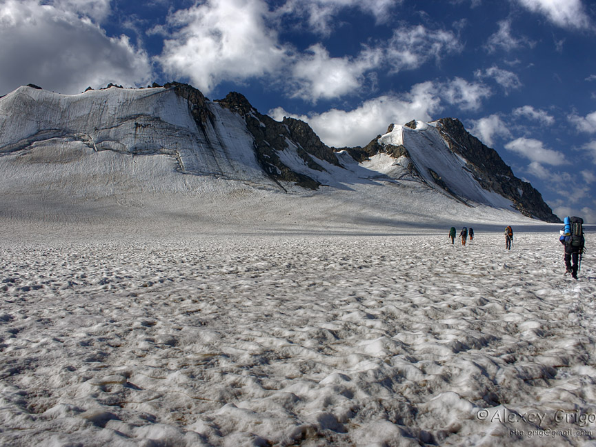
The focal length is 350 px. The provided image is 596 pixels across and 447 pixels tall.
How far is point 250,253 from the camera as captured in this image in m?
16.7

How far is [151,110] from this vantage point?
76.1m

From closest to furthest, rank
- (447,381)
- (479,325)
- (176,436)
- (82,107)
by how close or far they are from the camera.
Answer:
(176,436), (447,381), (479,325), (82,107)

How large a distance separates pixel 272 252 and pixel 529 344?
13.1m

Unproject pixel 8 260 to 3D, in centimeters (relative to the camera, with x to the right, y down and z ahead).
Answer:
(-1214, 155, 1463)

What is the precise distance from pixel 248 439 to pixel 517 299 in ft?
20.0

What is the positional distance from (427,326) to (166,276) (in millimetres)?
7313

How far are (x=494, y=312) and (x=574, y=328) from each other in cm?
110

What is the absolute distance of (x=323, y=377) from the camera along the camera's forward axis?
12.1 feet

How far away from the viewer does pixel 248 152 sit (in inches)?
3112

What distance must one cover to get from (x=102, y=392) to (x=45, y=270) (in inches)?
409

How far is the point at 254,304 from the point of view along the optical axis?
22.1 ft

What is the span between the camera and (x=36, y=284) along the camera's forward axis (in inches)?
346

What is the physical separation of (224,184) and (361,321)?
63717mm

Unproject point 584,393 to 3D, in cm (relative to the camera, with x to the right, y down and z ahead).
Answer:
(266, 158, 318)

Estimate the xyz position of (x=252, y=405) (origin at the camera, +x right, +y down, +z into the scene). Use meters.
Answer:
(-0.41, 1.64, 3.13)

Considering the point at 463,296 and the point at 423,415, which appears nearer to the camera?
the point at 423,415

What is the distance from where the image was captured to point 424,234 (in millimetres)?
45116

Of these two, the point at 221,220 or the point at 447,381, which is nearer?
the point at 447,381

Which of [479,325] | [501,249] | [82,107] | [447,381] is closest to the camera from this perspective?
[447,381]

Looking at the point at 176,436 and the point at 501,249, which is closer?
the point at 176,436

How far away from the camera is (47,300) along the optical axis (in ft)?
23.9

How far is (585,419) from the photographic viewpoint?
285 centimetres
